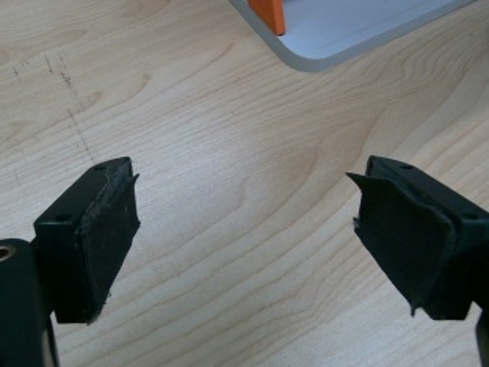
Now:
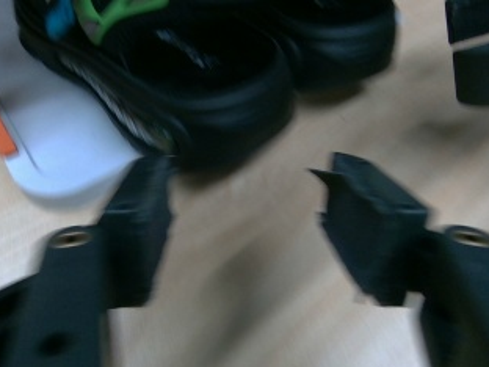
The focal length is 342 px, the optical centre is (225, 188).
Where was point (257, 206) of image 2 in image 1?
[422, 79]
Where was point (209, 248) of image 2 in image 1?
[398, 98]
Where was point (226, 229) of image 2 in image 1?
[406, 89]
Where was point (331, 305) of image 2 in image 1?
[470, 132]
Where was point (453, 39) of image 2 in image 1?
out of view
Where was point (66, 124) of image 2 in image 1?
[302, 19]
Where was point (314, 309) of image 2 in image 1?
[461, 133]
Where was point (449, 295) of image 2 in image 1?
on the gripper
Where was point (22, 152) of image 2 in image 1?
[285, 33]
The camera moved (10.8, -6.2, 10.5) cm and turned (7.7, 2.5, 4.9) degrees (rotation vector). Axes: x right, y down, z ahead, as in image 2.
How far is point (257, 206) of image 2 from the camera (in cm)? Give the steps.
Match in image 1: (422, 79)
Lens distortion: small
With the camera's turn undone = (422, 79) rotated by (-7.7, -2.5, -4.9) degrees = (389, 115)
Shift in x = 389 - 257 = 132 px
Pixels from centre = 389 - 225 = 164 px
Depth = (focal length * move right - pixels from centre * move ahead) / shift = (342 * 10.8 - 164 * 10.5) / 132 = (3693.6 - 1722) / 132 = 1971.6 / 132 = 14.9 cm
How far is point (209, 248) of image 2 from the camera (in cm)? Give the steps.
Match in image 1: (398, 98)
Lens distortion: small
With the camera's turn undone = (398, 98) rotated by (-7.7, -2.5, -4.9) degrees = (369, 134)
Shift in x = 369 - 209 = 160 px
Pixels from centre = 369 - 225 = 144 px
Depth = (focal length * move right - pixels from centre * move ahead) / shift = (342 * 10.8 - 144 * 10.5) / 160 = (3693.6 - 1512) / 160 = 2181.6 / 160 = 13.6 cm
